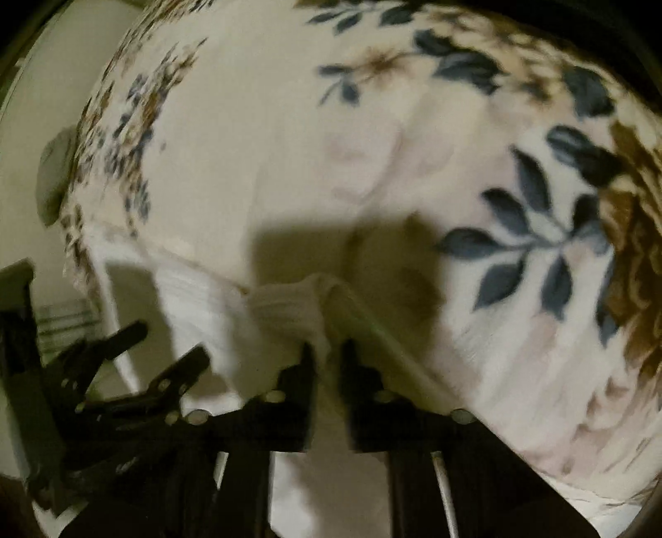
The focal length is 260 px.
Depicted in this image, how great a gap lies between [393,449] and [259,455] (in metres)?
0.034

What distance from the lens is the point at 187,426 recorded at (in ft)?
0.180

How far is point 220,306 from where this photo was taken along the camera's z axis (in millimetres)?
128

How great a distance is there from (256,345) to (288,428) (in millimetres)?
69

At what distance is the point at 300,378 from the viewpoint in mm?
83

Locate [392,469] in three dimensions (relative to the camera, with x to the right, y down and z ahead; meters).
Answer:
(0.015, 0.047, 0.049)

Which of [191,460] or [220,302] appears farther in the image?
[220,302]

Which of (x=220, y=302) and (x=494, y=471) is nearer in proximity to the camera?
(x=494, y=471)

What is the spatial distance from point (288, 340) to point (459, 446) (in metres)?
0.087

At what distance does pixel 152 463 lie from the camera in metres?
0.040

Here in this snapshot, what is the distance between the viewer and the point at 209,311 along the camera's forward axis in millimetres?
131

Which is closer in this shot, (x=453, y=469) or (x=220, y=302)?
(x=453, y=469)

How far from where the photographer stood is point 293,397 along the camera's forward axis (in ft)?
0.234

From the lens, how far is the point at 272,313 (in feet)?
0.386

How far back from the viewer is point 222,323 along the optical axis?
131mm

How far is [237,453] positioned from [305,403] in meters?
0.027

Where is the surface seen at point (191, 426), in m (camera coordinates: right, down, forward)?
(-0.039, 0.041, 0.055)

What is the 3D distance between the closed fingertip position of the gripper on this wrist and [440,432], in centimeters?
7.8

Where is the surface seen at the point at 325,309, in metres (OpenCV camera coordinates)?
(-0.002, 0.012, 0.109)

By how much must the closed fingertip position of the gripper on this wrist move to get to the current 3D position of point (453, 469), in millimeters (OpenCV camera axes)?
(30, 11, -84)

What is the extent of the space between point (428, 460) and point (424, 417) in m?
0.015

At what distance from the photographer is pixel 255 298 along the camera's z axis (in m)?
0.118

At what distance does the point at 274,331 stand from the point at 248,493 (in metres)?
0.084

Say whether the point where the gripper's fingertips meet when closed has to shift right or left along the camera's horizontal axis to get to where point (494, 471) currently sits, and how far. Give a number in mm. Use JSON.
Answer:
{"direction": "right", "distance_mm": 41}
